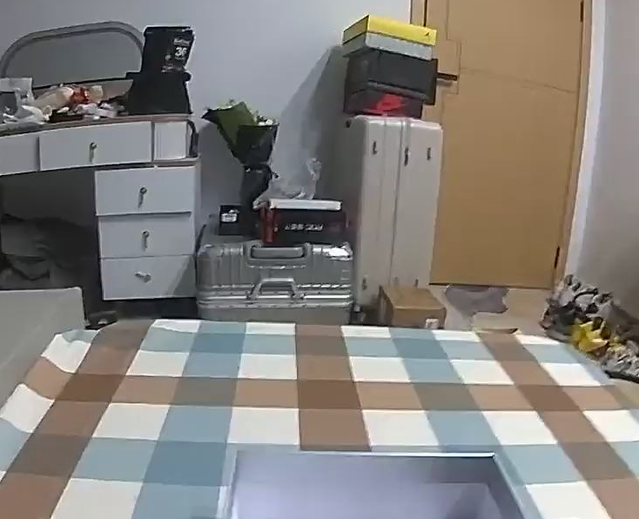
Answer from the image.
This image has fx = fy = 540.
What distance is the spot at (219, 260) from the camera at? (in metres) 1.570 metres.
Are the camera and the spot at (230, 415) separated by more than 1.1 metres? No.
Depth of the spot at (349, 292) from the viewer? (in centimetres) 165.1 centimetres.
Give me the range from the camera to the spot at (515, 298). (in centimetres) 235.8 centimetres.
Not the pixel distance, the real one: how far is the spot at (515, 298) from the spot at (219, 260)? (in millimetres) 1443 millimetres.
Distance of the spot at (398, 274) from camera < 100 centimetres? No.
